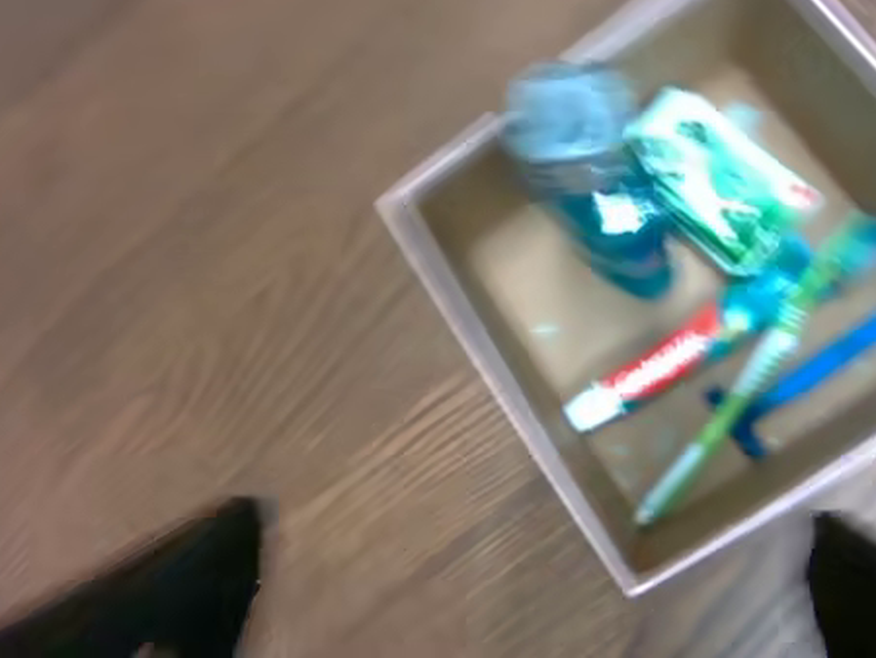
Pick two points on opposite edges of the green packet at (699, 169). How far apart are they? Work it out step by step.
True span ≈ 9.3 cm
Opposite edges: (638, 117), (782, 241)
Span in the image = √((782 − 638)² + (241 − 117)²) = 190 px
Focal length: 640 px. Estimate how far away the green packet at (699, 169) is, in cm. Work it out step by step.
Distance from the camera = focal length × true span / span in the image = 640 × 9.3 / 190 = 31.3 cm
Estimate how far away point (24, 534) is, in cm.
41.2
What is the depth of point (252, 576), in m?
0.094
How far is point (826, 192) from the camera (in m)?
0.323
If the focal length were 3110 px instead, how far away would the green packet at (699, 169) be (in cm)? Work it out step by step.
Distance from the camera = focal length × true span / span in the image = 3110 × 9.3 / 190 = 152.2 cm
